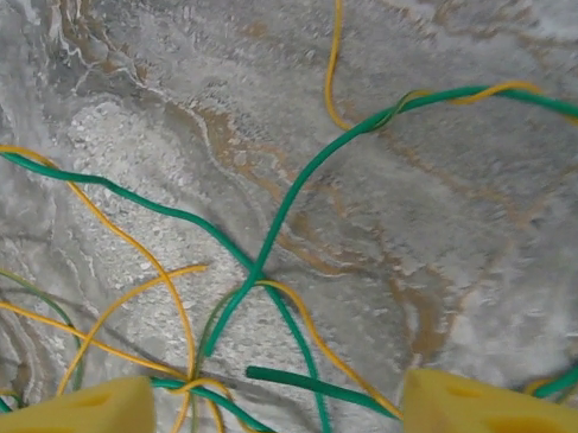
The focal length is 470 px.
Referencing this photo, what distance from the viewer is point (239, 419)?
15.9 cm

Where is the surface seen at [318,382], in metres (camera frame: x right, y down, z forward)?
(0.010, 0.057, 0.158)

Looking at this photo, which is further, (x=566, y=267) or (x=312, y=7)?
(x=312, y=7)

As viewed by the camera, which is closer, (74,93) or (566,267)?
(566,267)

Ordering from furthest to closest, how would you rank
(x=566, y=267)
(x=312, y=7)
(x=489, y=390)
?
(x=312, y=7) > (x=566, y=267) > (x=489, y=390)

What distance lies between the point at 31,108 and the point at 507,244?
0.193 metres

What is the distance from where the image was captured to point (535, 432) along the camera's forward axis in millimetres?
71

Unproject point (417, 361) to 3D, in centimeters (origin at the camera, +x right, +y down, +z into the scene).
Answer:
(4.4, 4.9, 15.9)

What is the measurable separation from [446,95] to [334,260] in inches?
2.73

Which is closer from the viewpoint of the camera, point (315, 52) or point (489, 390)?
point (489, 390)

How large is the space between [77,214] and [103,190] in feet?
0.048

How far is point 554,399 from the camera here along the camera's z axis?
151 millimetres

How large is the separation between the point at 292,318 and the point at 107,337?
7.5 cm

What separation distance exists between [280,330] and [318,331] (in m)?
0.014

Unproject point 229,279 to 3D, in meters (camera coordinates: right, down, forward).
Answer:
(-0.022, 0.023, 0.172)

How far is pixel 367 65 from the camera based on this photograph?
16.9 centimetres

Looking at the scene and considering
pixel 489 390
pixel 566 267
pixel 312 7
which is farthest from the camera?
pixel 312 7

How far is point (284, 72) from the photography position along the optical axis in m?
0.174

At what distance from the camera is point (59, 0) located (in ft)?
0.630

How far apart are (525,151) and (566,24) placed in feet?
0.149

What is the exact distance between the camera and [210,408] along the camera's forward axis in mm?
167

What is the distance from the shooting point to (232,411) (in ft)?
0.521

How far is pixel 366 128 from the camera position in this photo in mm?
157
